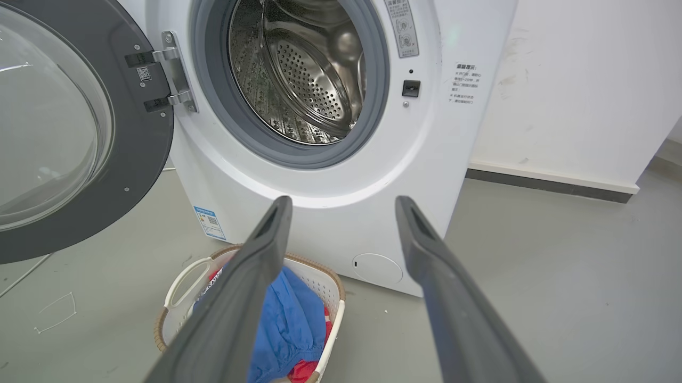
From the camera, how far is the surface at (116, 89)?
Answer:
400 mm
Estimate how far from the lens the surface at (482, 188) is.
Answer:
955 mm
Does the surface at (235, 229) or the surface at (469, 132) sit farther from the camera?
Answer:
the surface at (235, 229)
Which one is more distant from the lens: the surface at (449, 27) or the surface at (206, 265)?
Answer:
the surface at (206, 265)
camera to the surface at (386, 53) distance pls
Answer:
346 mm
